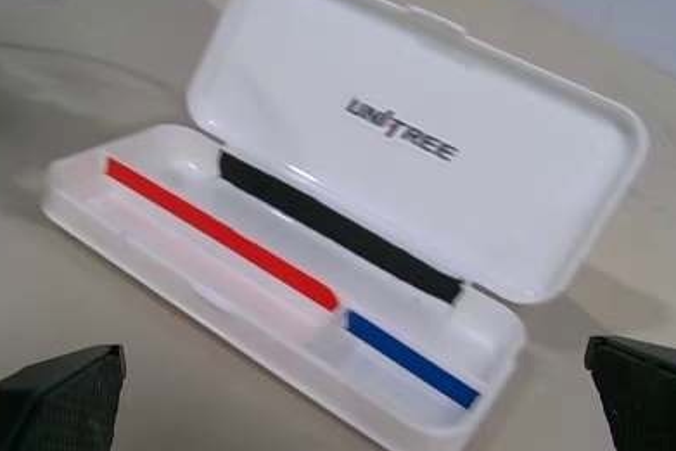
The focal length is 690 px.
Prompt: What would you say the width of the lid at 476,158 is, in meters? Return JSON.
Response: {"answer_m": 0.087}

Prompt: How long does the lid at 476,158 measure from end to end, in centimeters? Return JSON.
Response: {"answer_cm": 19.1}

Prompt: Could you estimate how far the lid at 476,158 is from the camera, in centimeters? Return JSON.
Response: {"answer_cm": 27.6}

